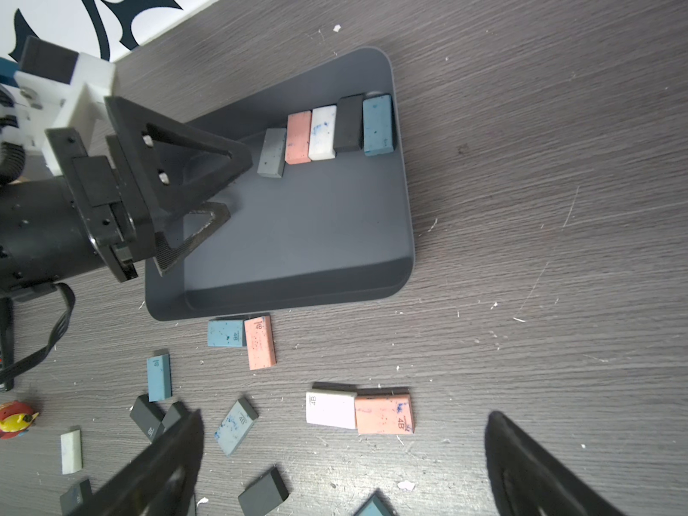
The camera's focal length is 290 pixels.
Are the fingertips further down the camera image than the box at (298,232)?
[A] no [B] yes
B
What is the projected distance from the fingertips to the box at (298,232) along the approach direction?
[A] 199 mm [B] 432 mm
A
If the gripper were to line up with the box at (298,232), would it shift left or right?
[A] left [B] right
A
